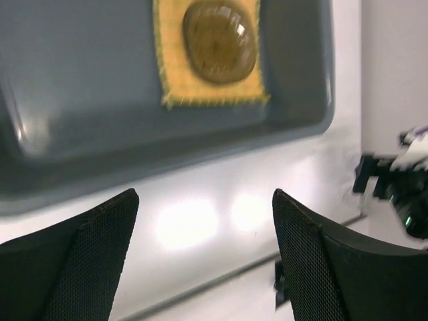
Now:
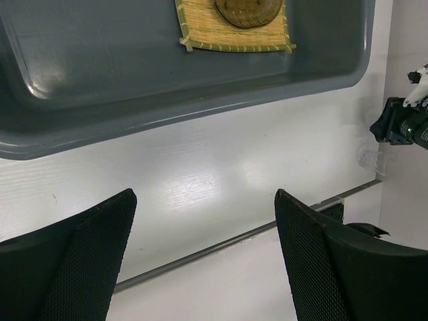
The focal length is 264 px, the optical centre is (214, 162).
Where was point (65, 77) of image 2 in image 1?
[56, 134]
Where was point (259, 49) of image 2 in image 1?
[237, 100]
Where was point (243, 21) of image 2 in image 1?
[221, 77]
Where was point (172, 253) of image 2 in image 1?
[157, 296]
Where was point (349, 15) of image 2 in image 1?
[314, 72]
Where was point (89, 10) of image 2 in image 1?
[80, 76]
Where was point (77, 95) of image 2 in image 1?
[67, 149]
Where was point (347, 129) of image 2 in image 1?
[328, 167]
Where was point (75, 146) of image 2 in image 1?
[58, 204]
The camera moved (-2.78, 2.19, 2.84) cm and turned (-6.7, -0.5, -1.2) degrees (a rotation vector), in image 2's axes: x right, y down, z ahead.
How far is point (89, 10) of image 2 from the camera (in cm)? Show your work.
In image 1: (80, 76)
Lens distortion: small
Corrected for the turn = (80, 76) rotated by (6.7, 0.5, 1.2) degrees = (79, 38)
Parallax in y = 38 - 10 = 28 px
Pixels from centre = 38 - 162 = -124 px
Depth = (focal length * move down - pixels from centre * move ahead) / parallax = (264 * 2.19 - (-124) * 2.84) / 28 = (578.16 - (-352.16)) / 28 = 930.32 / 28 = 33.2 cm
